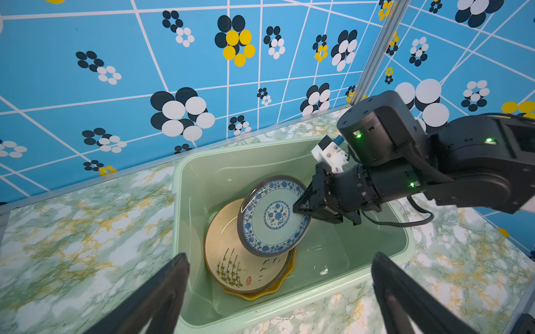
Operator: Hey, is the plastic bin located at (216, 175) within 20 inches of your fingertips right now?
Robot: Yes
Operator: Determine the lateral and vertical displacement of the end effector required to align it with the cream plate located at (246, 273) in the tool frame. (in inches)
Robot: left: 2.4, down: 10.9
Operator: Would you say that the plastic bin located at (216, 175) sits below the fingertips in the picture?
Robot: No
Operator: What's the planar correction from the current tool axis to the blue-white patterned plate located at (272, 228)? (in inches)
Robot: left: 0.3, down: 7.4
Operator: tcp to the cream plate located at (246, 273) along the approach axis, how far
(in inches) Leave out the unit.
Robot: 6.9
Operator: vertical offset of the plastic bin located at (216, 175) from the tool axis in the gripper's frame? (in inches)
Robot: down: 4.6
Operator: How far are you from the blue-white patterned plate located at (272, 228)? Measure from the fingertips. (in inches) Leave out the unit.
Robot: 10.8
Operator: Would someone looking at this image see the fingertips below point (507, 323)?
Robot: No
